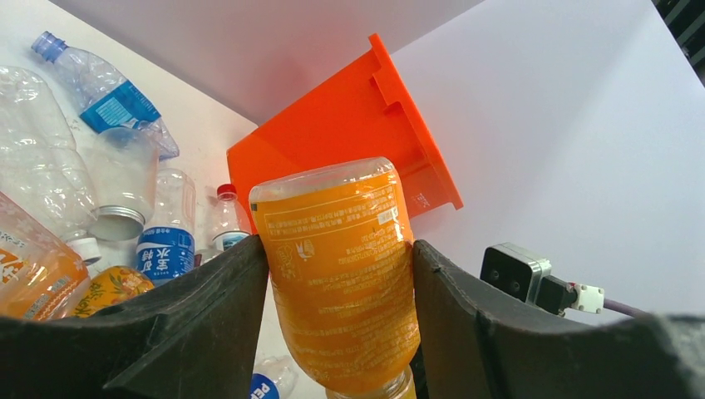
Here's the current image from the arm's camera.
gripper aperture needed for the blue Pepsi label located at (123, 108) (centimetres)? ~4.9 cm
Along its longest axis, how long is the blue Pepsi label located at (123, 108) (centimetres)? ~8.3 cm
